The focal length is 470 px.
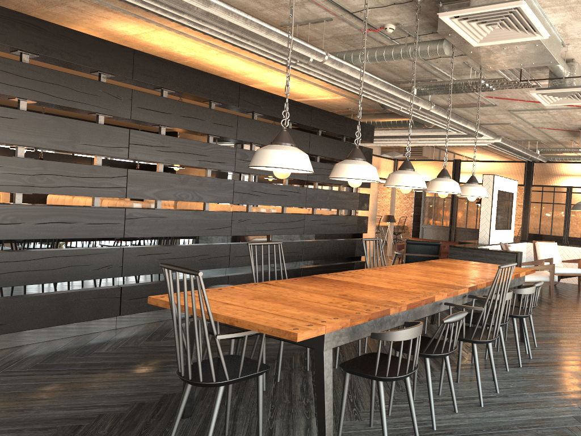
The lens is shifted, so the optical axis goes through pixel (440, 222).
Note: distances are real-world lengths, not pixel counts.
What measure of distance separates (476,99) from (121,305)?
5.18 meters

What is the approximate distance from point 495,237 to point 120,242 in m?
6.01

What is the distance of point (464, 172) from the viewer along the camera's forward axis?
12.3 metres

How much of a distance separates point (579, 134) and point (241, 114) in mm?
6274

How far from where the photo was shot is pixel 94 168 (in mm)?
4345

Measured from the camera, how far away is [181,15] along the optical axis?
3.55 m

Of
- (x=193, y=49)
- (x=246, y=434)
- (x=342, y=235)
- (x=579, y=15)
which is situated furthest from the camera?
(x=342, y=235)

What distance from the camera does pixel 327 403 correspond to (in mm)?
2387

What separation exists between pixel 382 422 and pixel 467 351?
7.43ft

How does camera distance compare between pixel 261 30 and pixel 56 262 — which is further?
pixel 56 262

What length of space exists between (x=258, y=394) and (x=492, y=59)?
350 centimetres

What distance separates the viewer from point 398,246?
1182 cm

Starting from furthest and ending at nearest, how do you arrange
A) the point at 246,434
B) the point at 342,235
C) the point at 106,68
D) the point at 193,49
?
the point at 342,235 > the point at 193,49 > the point at 106,68 > the point at 246,434

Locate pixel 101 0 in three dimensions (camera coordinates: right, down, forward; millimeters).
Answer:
(-3129, -2043, 4349)

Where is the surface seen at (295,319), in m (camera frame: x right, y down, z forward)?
(-0.73, 0.49, 2.38)

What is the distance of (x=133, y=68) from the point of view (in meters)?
4.57

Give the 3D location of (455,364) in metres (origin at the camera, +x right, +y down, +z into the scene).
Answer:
(0.15, 1.29, 4.29)

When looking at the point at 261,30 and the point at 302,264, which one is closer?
the point at 261,30

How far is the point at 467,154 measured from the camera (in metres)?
14.0

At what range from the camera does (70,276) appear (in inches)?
167

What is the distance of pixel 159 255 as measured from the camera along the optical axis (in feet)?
16.2

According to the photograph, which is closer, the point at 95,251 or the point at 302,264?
the point at 95,251

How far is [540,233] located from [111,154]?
9841 mm
